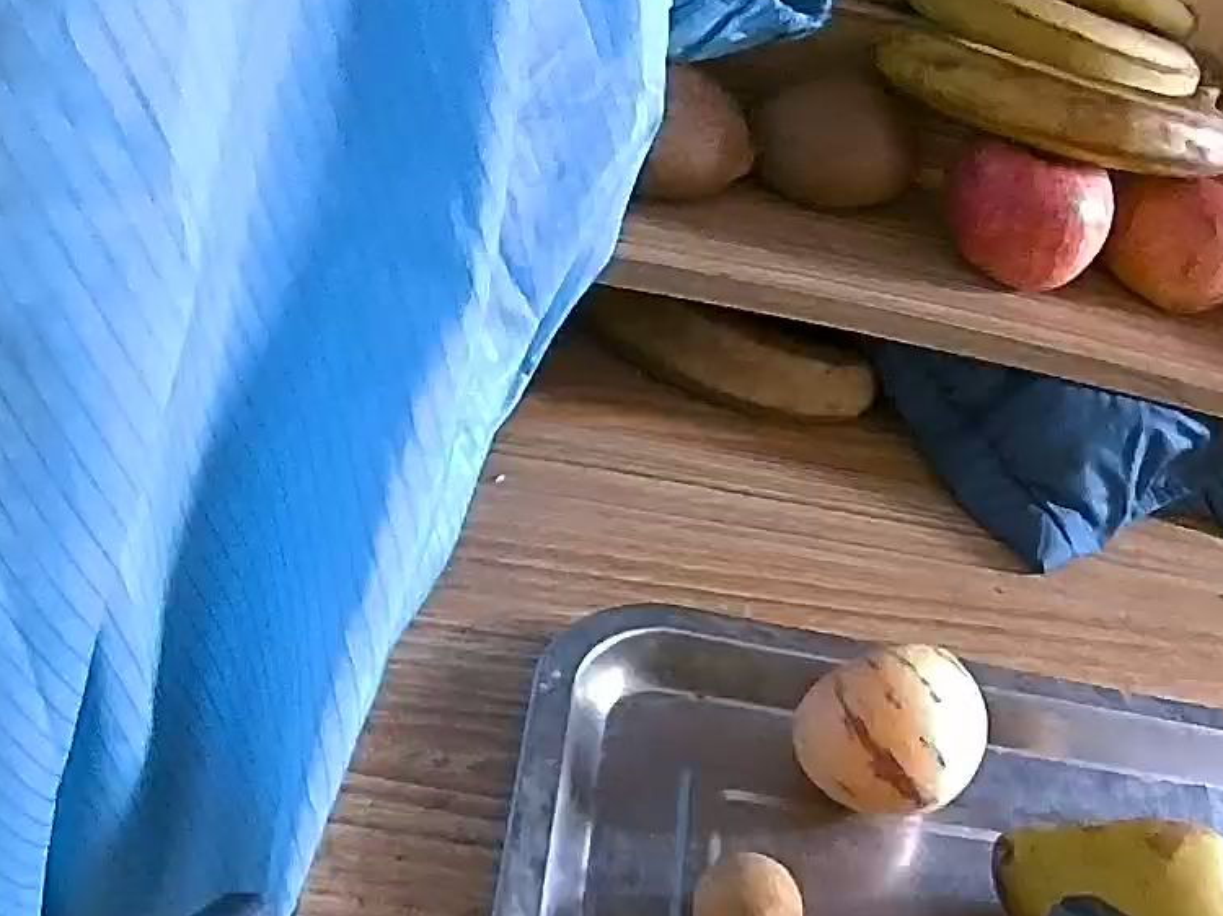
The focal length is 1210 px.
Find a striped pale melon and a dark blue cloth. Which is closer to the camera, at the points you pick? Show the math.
Striped pale melon: at (887, 726), depth: about 27.1 cm
Dark blue cloth: at (1218, 478), depth: about 40.1 cm
Depths: 27.1 < 40.1
Closer: striped pale melon
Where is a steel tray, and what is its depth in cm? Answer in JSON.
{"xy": [582, 721], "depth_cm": 29.3}
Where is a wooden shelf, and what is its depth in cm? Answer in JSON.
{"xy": [1139, 333], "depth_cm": 37.7}
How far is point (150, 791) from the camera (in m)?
0.25
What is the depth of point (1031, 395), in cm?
36.8
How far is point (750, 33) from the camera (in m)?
0.32
